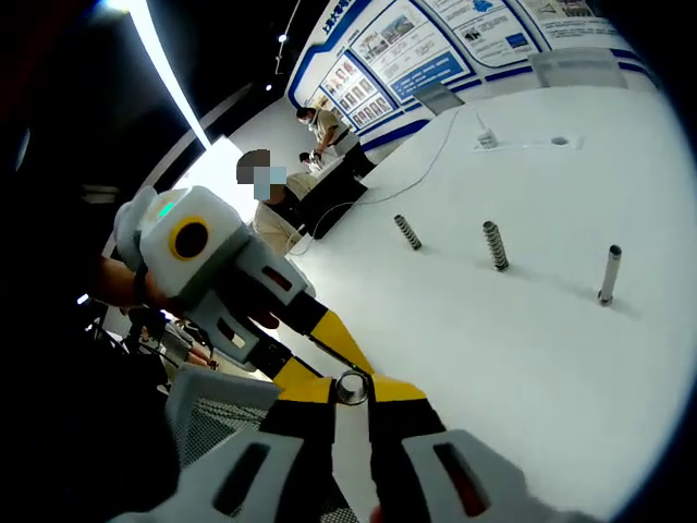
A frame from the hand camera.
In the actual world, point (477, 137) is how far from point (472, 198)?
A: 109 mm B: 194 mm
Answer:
B
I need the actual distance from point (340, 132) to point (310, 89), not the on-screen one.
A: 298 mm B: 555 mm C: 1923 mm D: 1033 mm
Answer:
C
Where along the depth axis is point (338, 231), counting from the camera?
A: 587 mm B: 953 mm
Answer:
A
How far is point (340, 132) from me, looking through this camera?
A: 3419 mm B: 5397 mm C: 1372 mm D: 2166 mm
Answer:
D
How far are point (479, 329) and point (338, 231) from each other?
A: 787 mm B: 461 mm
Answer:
B
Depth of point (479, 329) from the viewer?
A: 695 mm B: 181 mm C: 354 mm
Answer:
B
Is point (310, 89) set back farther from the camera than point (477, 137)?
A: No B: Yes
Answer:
B
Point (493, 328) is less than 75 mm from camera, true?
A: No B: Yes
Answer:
A
